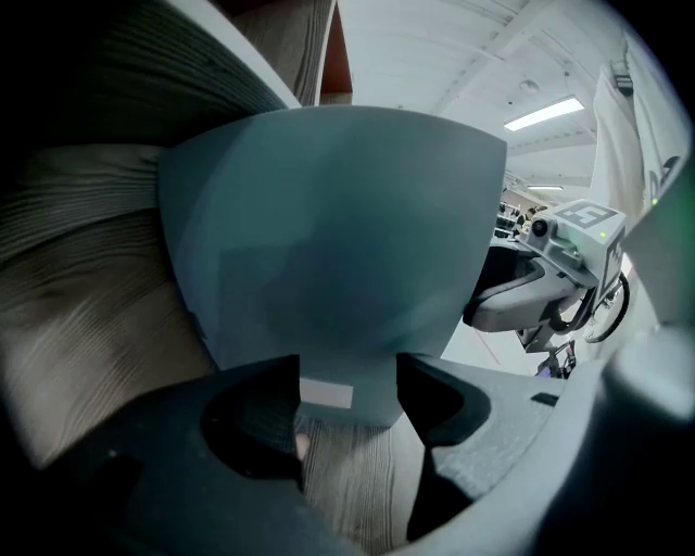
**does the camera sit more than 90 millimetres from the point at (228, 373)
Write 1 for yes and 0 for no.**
0

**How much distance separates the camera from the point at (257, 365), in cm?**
6.1 centimetres

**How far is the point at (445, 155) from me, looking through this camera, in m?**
0.054 metres

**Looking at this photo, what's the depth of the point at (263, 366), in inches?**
2.4 inches

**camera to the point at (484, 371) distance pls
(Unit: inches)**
1.7 inches

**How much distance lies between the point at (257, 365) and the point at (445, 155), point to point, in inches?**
4.8 inches

